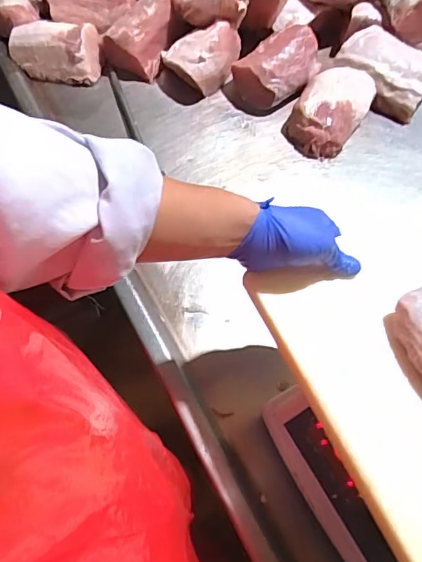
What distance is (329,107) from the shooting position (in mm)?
849

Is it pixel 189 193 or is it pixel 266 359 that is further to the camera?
pixel 266 359

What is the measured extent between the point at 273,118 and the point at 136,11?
12.61 inches

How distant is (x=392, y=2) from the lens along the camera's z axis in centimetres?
96.0

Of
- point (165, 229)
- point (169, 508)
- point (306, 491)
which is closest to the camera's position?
point (169, 508)

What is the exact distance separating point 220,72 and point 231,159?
176 millimetres

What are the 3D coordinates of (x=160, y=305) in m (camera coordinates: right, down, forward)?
(-0.073, 0.036, 0.682)

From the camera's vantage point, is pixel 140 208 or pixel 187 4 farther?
pixel 187 4

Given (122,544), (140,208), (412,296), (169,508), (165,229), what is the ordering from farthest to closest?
(412,296) > (165,229) > (140,208) > (169,508) > (122,544)

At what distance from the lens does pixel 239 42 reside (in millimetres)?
943

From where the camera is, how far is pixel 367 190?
0.84 metres

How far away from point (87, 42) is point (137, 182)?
2.243 ft

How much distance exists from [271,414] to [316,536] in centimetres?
14.3

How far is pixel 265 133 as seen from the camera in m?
0.89

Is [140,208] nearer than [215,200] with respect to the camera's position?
Yes

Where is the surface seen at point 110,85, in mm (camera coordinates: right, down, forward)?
(-192, -367, 923)

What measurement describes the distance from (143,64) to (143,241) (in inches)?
25.20

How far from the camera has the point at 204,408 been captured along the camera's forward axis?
617mm

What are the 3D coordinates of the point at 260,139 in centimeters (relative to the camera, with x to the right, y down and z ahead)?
(8.2, -24.5, 87.7)

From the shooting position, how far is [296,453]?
54.3 centimetres

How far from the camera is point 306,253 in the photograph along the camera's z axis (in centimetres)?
46.4

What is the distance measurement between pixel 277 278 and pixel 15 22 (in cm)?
75.7

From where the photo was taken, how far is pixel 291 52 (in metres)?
0.91
